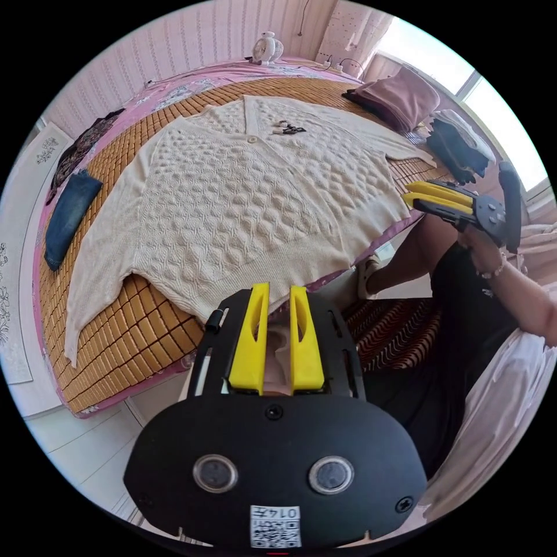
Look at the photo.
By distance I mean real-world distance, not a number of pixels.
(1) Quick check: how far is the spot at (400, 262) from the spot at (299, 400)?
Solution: 58.9 centimetres or so.
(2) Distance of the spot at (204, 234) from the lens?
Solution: Roughly 20.2 centimetres from the viewpoint.
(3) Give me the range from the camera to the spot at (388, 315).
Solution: Estimated at 41.3 centimetres.
